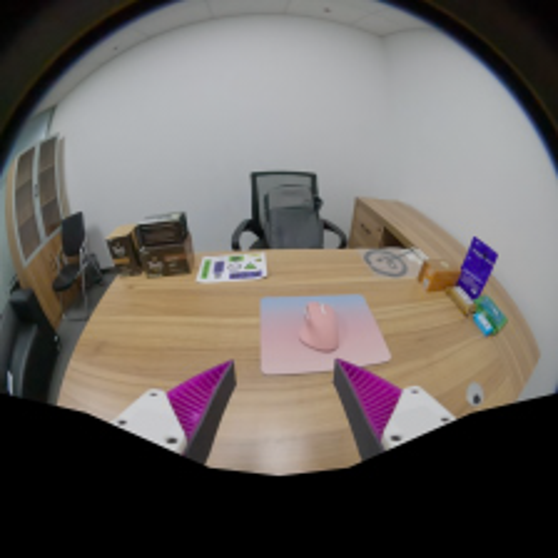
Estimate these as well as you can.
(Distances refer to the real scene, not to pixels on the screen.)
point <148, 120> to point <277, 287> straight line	1817 millimetres
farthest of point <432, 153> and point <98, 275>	point <98, 275>
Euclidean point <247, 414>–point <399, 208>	1504 millimetres
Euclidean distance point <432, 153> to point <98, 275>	3254 millimetres
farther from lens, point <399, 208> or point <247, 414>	point <399, 208>
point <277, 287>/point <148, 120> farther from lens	point <148, 120>
